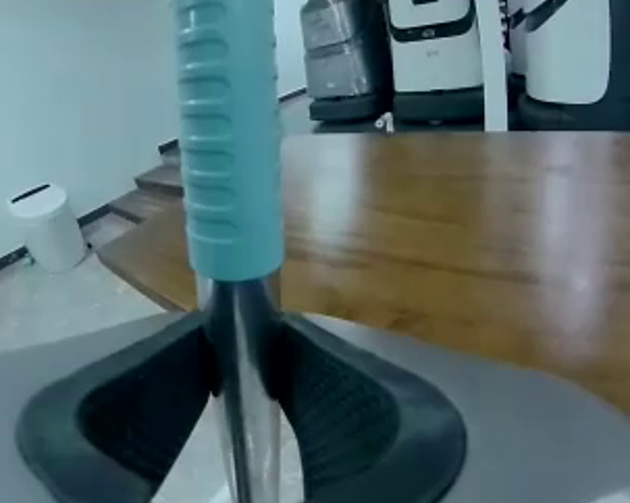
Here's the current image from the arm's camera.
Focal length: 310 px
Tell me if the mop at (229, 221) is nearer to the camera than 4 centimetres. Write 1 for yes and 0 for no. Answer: 0
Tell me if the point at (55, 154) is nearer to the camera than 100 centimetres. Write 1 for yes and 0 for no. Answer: 0
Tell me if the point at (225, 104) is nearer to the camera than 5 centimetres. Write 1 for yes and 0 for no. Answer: 0
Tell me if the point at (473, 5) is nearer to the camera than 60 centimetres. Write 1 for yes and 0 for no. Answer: 0
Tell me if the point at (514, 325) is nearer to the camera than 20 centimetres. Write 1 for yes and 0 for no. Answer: 0
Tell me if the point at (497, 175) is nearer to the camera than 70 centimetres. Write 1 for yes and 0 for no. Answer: 1
